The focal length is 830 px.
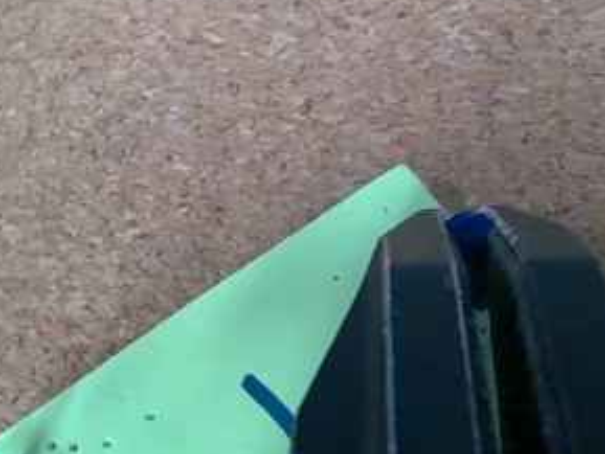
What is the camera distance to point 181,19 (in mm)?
153

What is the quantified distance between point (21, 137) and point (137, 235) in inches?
1.26

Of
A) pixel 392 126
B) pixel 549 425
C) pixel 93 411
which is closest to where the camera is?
pixel 549 425

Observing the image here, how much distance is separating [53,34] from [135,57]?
0.019m

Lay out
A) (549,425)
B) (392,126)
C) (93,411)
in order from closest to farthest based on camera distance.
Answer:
(549,425) < (93,411) < (392,126)

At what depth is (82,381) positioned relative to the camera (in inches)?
4.45

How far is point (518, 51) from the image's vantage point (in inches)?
5.39

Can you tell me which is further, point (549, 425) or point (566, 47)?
point (566, 47)

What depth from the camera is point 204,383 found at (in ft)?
0.360

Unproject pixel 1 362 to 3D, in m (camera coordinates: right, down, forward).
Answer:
(-0.042, 0.019, 0.118)

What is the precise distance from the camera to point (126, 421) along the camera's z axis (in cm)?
10.9

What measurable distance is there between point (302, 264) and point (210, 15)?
5.9cm

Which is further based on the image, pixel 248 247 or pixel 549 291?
pixel 248 247

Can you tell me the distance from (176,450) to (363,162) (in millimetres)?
51

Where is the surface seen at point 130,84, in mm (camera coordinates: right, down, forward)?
(-30, -25, 145)

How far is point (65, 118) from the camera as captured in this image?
14.3 centimetres

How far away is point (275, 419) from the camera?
0.105m

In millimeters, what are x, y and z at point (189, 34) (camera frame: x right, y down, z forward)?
(-20, -35, 151)

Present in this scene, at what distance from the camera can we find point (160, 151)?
135mm

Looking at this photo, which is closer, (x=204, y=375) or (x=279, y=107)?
(x=204, y=375)

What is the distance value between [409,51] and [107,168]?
0.054m

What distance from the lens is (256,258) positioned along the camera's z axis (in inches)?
4.76
